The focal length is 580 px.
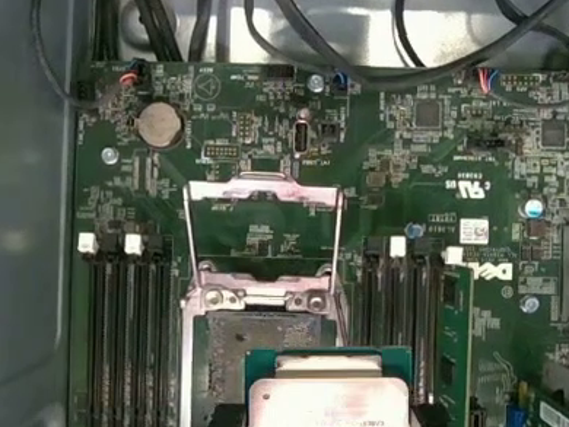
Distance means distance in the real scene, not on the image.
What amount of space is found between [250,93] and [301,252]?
0.253ft

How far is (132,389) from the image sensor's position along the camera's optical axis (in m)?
0.266

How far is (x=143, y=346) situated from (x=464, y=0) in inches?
8.80

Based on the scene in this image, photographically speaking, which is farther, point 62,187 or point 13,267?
point 62,187

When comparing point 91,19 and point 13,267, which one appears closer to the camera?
point 13,267

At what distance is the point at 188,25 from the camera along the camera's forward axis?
285 millimetres

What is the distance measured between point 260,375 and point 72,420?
153 millimetres

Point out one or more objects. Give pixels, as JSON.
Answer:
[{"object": "cpu cover", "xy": [264, 190]}]

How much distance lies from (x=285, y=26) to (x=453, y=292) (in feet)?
0.485

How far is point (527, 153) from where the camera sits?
0.861 ft

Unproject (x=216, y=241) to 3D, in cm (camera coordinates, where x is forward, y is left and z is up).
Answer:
(26.8, 3.1, -1.3)

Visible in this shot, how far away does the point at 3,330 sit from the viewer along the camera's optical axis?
0.709 feet

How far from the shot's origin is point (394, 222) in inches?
10.42

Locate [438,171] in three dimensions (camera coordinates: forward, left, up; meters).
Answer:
(0.264, -0.071, 0.019)

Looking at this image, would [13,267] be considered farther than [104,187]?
No

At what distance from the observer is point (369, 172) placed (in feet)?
0.863

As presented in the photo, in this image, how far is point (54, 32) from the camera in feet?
0.817

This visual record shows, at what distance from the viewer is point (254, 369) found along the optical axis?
15.7 cm
